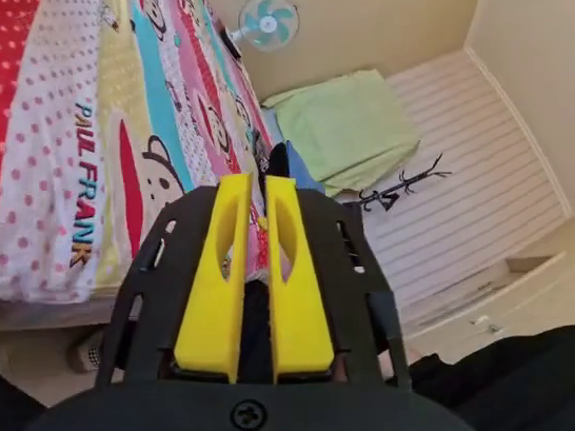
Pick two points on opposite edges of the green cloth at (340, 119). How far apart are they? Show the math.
Real size ≈ 103.4 cm
Edges: (319, 85), (379, 181)
Apparent size = √((379 - 319)² + (181 - 85)²) = 113 px
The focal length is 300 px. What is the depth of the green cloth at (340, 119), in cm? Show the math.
Depth = focal length × real size / apparent size = 300 × 103.4 / 113 = 274.5 cm
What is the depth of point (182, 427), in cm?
4.3
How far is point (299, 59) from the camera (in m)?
2.37
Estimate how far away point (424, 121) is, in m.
2.73
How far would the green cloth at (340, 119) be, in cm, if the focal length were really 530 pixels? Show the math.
Depth = focal length × real size / apparent size = 530 × 103.4 / 113 = 485.0 cm
